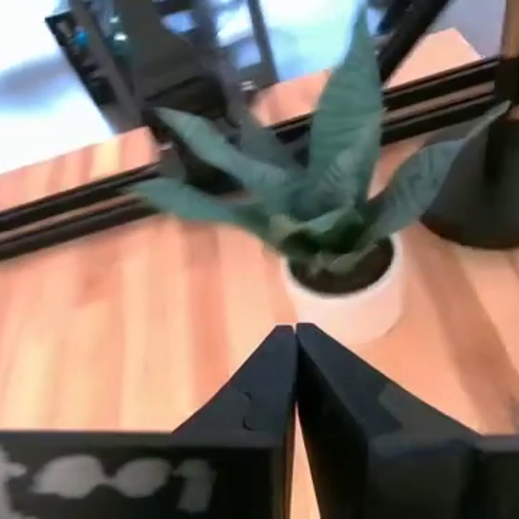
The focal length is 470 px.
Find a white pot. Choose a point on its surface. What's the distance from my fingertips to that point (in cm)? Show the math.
Where the fingertips would meet: pixel (298, 346), depth ≈ 11.0 cm
White pot: pixel (356, 316), depth ≈ 37.0 cm
Ahead = object depth − fingertip depth = 37.0 − 11.0 = 26.0 cm
Right of the fingertips ≈ 7.0 cm
Down from the fingertips ≈ 2.2 cm
Distance = √(ahead² + right² + down²) = √(26.0² + 7.0² + 2.2²) = 27.0 cm
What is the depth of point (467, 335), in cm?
38.3
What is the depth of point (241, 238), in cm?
51.4
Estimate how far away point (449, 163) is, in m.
0.267
